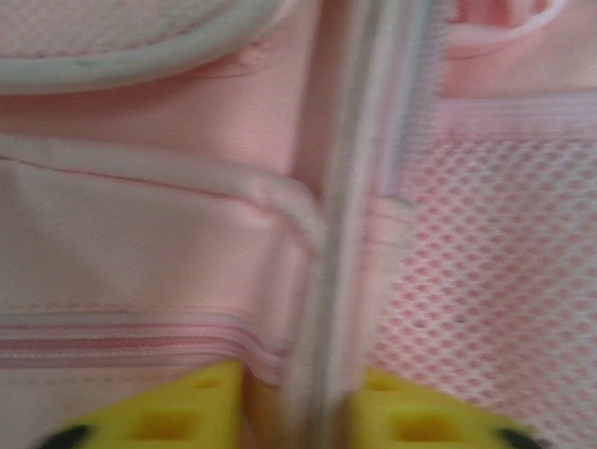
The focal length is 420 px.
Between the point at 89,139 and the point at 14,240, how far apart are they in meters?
0.031

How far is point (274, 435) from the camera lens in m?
0.087

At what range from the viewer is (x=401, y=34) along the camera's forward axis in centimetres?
8.8

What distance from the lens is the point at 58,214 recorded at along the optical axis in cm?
9.8

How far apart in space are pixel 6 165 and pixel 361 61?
0.087m

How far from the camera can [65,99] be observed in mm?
102

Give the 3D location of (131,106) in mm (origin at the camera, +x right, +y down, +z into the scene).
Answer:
(-41, -29, 102)

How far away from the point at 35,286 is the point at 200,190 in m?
0.047

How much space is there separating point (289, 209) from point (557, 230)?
0.066m

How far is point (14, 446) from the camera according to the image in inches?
3.78

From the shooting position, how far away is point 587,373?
94mm

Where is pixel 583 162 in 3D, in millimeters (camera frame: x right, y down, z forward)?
(69, -15, 102)

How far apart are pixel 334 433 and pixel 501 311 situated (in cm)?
5.0

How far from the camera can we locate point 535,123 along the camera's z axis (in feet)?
0.344

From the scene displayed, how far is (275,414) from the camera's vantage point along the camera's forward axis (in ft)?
0.284

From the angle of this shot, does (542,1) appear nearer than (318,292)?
No

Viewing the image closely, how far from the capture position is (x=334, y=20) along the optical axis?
9.3cm

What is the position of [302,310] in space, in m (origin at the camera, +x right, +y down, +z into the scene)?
(0.001, 0.018, 0.088)

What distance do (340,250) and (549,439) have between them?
0.065 metres
